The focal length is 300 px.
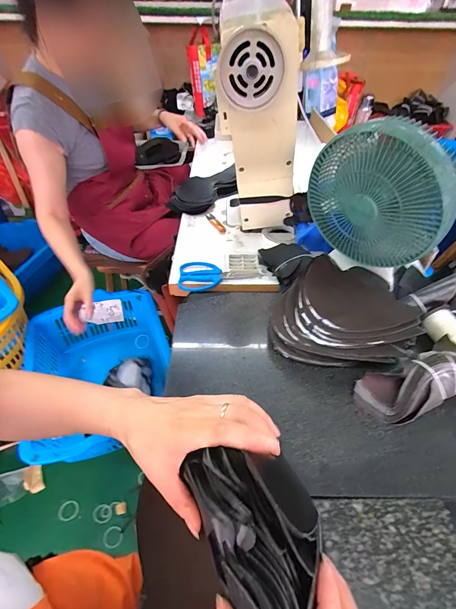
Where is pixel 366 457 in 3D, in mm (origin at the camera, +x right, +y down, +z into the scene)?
(184, 202, 397)

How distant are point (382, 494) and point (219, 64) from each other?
2.230 ft

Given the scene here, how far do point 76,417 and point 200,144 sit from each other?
4.181ft

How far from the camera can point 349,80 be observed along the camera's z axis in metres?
1.68

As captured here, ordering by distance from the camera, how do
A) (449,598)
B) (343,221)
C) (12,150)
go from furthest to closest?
(12,150) > (343,221) > (449,598)

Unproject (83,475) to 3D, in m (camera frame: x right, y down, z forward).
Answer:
(-0.530, 0.627, 1.102)

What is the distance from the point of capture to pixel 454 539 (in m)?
0.34

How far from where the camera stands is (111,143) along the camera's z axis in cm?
100.5

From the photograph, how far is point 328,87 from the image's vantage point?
149.0 cm

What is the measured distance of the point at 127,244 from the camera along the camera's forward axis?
1.13m

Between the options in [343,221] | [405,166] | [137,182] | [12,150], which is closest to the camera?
[405,166]

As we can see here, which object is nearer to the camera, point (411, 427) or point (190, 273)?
point (411, 427)

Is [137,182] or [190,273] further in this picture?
[137,182]

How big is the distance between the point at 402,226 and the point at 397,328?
0.507 feet

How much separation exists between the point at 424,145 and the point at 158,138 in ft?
5.68

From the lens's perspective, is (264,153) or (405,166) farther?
(264,153)

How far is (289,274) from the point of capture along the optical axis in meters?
0.63

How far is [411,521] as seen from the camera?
348mm

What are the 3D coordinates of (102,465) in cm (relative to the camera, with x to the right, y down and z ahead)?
(-47.0, 59.8, 112.1)

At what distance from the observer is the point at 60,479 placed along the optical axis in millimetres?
1101

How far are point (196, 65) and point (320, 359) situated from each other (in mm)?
1677

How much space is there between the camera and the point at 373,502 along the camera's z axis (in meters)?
0.36

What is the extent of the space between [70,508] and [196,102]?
194.8cm
